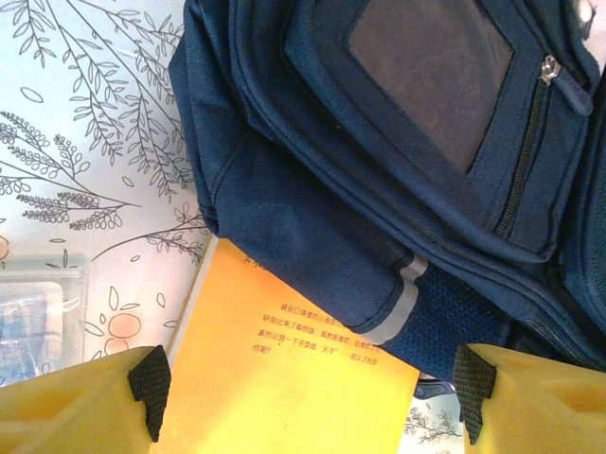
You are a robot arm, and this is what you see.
Does the backpack near [399, 153] need moving right or left to be centred horizontally in the frame?

left

Which side of the image would the orange-yellow book move toward on its way to the backpack near [399, 153], the left or the right?

right

Tell me if the orange-yellow book is up or down from the backpack near [399, 153] in this photo.

down

